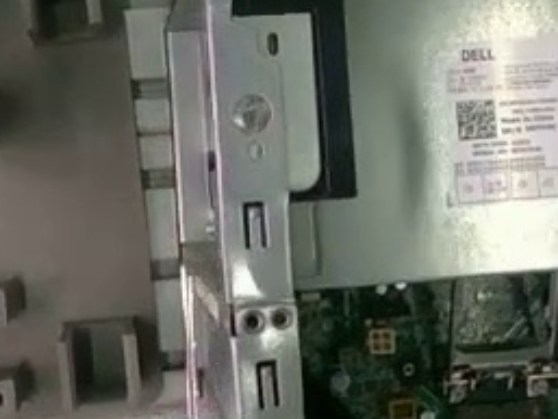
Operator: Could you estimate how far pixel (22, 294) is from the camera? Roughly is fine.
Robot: about 36 cm
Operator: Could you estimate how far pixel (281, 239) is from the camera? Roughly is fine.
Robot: about 21 cm
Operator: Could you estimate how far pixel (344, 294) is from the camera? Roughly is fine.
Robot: about 37 cm
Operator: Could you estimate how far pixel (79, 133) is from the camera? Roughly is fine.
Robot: about 36 cm
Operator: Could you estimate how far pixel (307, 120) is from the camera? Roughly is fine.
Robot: about 21 cm
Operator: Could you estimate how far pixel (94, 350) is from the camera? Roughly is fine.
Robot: about 35 cm
